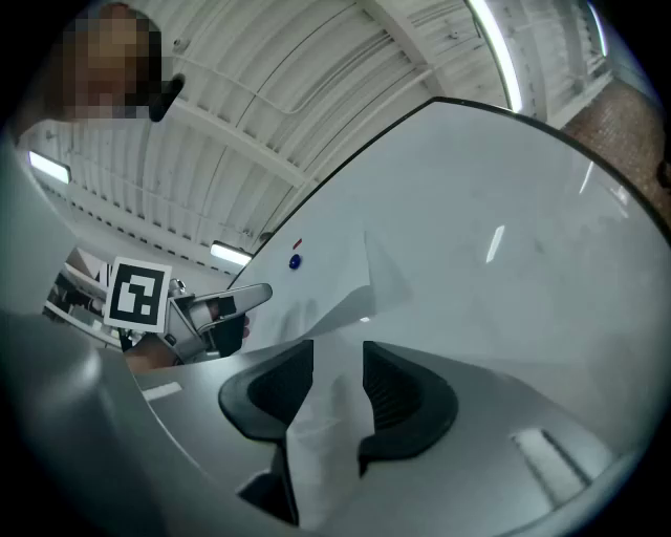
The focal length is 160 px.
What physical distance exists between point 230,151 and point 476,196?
1.726 m

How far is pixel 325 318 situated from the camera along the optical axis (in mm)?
186

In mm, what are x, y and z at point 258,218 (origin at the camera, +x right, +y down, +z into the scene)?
(-891, -538, 1670)

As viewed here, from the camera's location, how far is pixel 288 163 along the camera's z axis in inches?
48.76

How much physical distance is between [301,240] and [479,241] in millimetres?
281

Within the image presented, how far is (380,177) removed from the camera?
226 mm

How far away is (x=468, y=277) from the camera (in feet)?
0.340

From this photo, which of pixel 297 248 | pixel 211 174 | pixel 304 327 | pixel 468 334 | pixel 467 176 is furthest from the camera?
pixel 211 174

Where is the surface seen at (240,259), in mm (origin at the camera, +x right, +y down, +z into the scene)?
(-1017, -64, 1536)

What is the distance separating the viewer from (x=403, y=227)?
0.164 metres

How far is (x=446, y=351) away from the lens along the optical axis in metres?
0.094

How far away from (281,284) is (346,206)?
0.188 meters

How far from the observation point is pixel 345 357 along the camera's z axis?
14.7 centimetres

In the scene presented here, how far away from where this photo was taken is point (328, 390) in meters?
0.141

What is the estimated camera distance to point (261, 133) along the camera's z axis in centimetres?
102.2

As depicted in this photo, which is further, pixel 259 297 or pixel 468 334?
pixel 259 297

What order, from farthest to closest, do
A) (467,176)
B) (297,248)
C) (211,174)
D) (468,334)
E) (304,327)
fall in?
1. (211,174)
2. (297,248)
3. (304,327)
4. (467,176)
5. (468,334)

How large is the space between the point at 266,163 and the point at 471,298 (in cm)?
145.4

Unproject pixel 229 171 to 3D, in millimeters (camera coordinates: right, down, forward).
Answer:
(-1016, -894, 1203)

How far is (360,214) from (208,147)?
1714mm

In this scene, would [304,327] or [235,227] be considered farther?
[235,227]

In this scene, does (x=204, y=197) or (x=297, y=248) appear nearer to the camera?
(x=297, y=248)

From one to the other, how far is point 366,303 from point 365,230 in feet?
0.315
